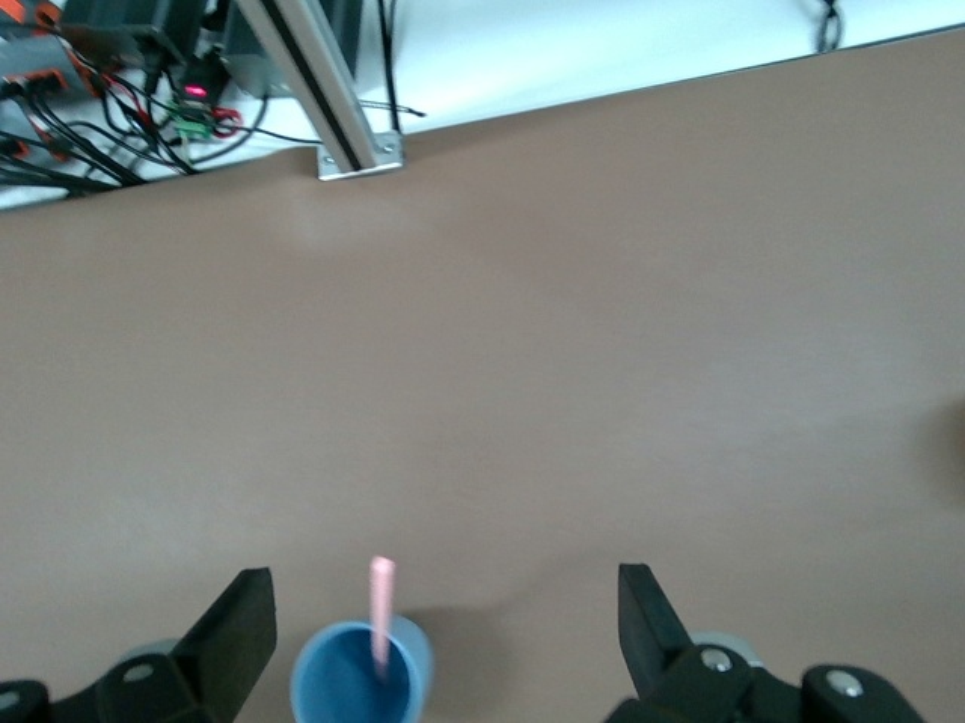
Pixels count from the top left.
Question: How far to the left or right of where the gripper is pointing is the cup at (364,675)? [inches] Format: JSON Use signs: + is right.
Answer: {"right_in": -2.8}

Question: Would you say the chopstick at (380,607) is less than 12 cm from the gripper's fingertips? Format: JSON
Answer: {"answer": false}

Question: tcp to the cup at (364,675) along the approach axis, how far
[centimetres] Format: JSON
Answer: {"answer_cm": 21.5}

